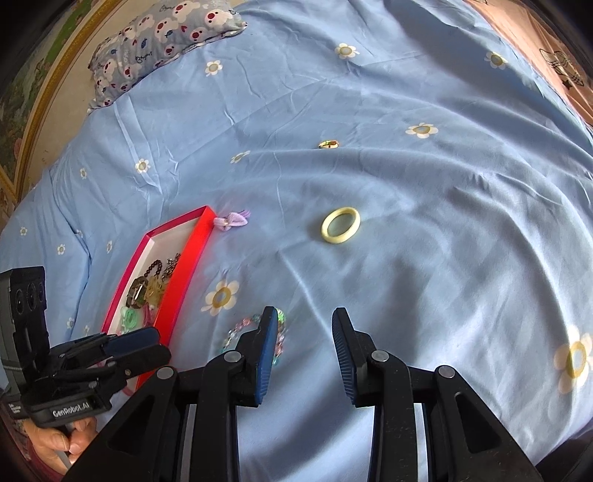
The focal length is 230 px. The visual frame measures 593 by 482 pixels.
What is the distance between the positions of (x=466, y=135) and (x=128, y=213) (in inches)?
32.10

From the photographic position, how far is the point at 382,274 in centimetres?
16.1

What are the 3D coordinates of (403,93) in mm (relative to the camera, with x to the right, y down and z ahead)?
(192, -300, 317)

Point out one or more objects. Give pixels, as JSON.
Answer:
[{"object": "small gold-coloured ring", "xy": [329, 144]}]

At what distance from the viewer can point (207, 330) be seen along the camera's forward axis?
0.20 meters

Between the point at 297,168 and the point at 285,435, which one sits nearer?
the point at 285,435

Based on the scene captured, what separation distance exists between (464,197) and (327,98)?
0.34 metres

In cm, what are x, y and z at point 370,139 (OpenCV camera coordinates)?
(9.4, -15.7, 27.4)

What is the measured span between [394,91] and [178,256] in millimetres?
482

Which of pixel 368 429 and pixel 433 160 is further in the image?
pixel 433 160

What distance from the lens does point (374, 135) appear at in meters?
0.28

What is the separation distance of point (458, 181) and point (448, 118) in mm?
175

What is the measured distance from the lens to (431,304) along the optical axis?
0.418ft

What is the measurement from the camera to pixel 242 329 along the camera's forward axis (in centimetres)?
18.7

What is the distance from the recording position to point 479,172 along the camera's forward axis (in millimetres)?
155

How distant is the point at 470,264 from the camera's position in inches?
5.08

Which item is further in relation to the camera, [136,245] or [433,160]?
[136,245]

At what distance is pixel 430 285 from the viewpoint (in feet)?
0.45
